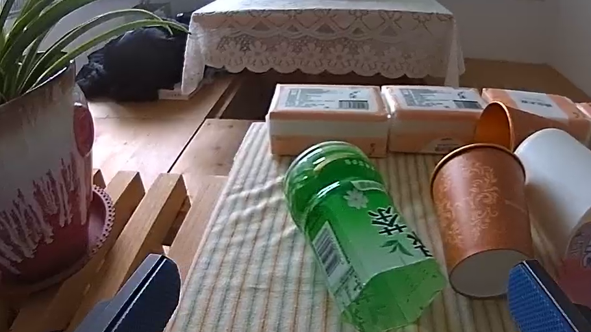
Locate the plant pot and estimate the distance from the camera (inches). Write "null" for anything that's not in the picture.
<12, 178>, 7.1 inches

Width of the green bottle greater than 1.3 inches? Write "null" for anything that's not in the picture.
Yep

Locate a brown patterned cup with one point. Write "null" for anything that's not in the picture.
<479, 210>

